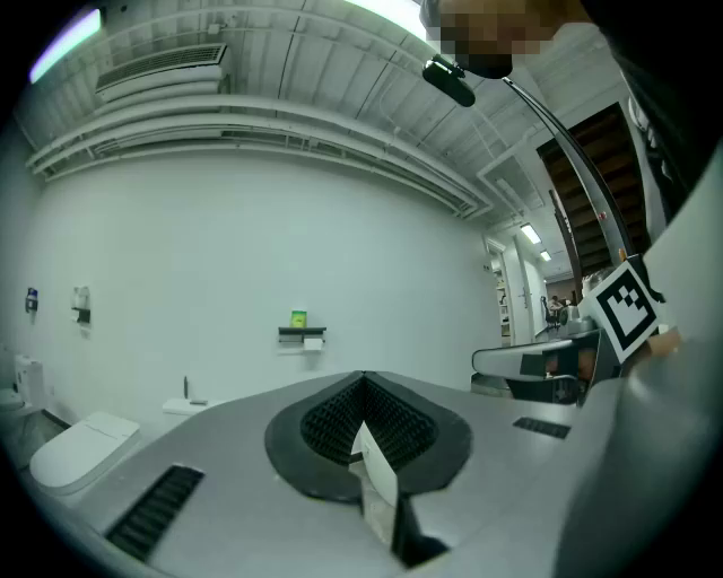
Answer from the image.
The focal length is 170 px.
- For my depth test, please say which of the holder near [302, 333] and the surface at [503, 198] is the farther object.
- The surface at [503, 198].
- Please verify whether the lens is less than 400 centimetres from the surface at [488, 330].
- Yes.
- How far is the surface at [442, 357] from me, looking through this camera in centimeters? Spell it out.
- One hundred fifty-six centimetres.
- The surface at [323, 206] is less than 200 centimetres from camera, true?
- Yes.
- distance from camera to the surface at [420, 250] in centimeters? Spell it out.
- One hundred seventy-three centimetres.
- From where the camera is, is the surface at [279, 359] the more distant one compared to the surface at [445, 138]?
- No.
